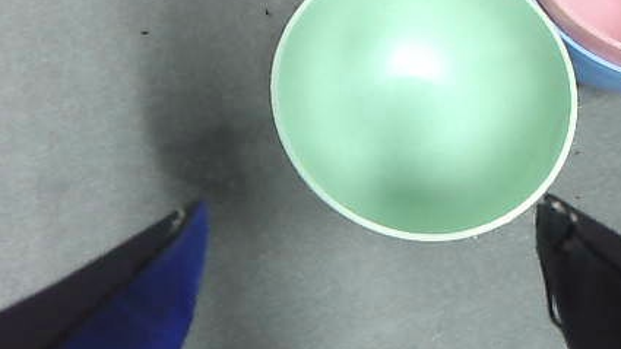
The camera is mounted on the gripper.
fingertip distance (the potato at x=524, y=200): no potato in view
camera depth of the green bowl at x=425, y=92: 15.4 inches
